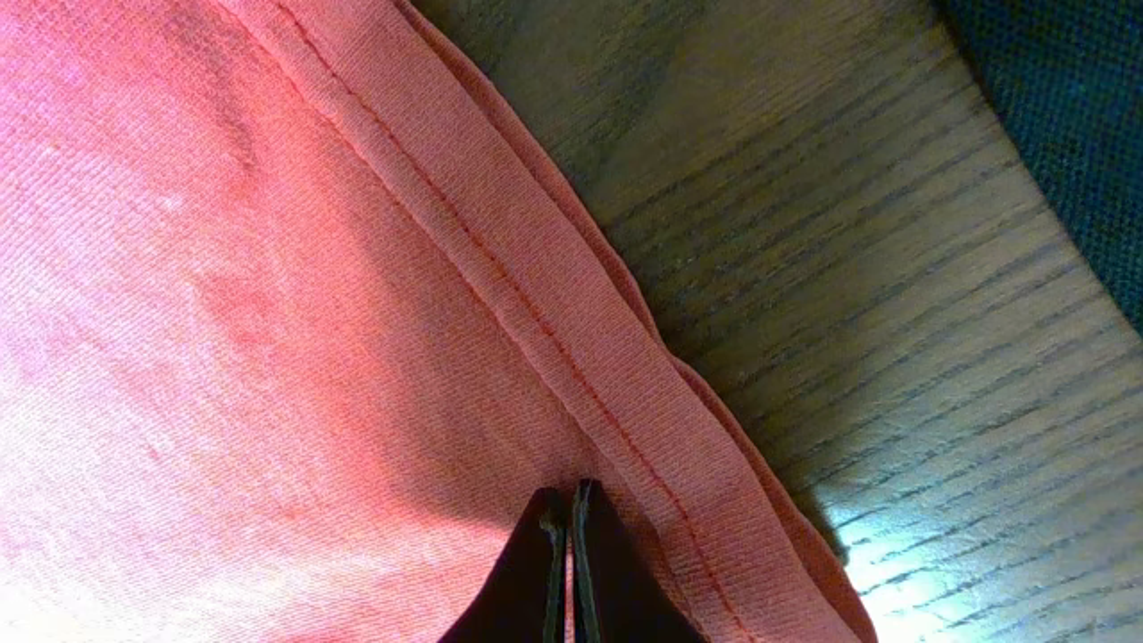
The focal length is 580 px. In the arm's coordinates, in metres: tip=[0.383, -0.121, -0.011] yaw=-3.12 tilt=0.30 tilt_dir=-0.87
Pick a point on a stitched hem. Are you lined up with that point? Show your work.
Stitched hem: pixel (590, 402)
Where the gripper would land: (565, 531)
Gap right in the picture ≈ 0.005 m
Gap up in the picture ≈ 0.024 m
Picture right, in the arm's axes = (cos(yaw), sin(yaw)) = (cos(-3.12), sin(-3.12)) = (-1.000, -0.022)
Picture up, in the arm's axes = (-sin(yaw), cos(yaw)) = (0.022, -1.000)
Move = gap right * picture right + gap up * picture up = 0.005 * (-1.000, -0.022) + 0.024 * (0.022, -1.000) = (-0.004, -0.024) m
New position = tip + move = (0.383, -0.121) + (-0.004, -0.024) = (0.379, -0.145) m
Length of the move = sqrt((-0.004)^2 + (-0.024)^2) = 0.024 m
Lined up (within 0.02 m)? 0.024 >= 0.02, so no
